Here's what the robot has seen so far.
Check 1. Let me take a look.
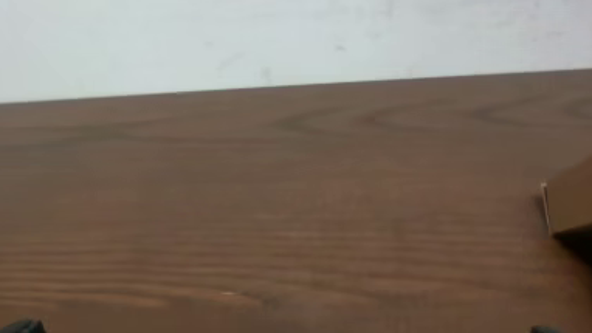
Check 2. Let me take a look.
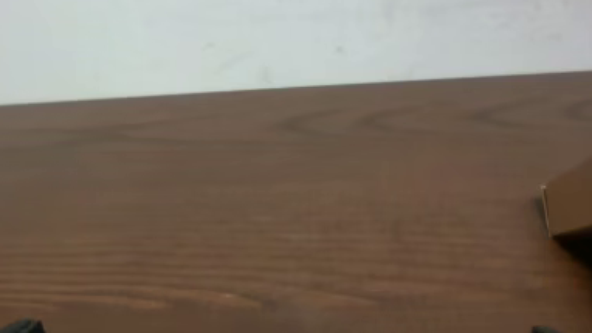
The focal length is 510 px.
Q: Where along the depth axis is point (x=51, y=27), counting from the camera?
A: about 23.0 inches
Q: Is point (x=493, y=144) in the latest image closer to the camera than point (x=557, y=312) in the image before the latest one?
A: no
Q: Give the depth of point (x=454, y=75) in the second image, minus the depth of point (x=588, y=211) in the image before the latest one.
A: 11.5 inches
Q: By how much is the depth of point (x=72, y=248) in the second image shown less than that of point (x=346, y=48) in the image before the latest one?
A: 7.8 inches
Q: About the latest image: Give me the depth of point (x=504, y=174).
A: about 17.0 inches
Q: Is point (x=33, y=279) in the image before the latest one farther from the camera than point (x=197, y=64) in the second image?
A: no
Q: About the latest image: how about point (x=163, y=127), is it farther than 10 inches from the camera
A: yes
